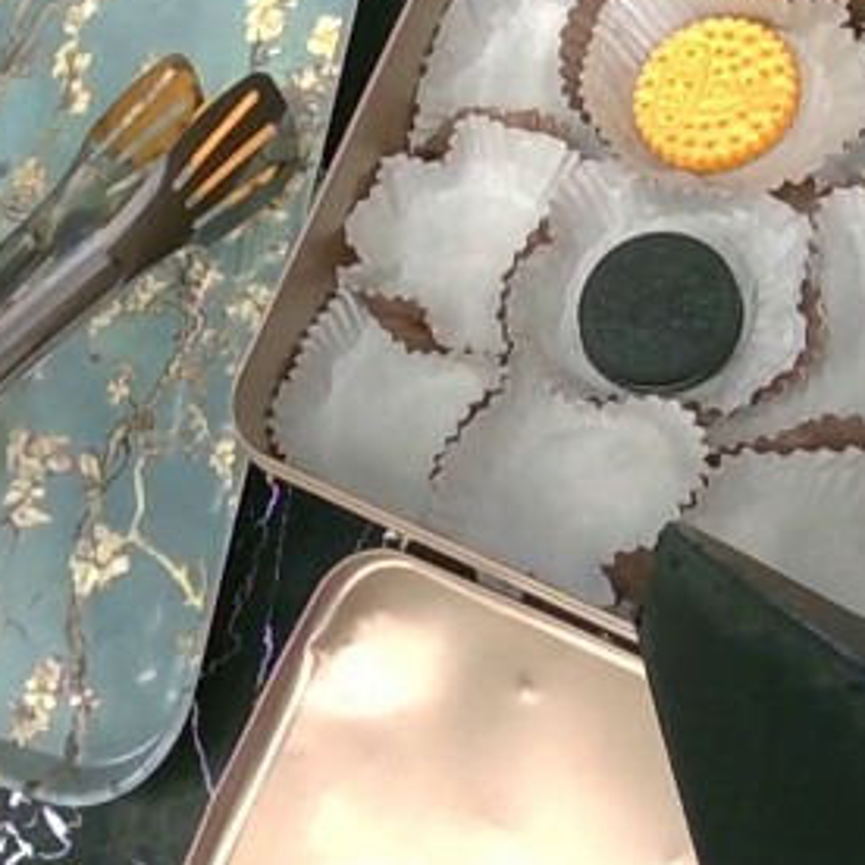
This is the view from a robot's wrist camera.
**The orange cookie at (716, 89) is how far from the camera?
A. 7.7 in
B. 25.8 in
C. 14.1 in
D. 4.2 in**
C.

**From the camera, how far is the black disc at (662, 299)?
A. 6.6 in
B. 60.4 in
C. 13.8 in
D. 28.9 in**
C.

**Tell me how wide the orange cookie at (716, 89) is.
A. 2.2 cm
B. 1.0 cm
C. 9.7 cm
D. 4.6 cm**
D.

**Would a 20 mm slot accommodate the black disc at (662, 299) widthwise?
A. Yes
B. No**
B.

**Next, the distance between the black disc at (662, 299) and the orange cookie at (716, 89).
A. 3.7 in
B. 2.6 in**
B.

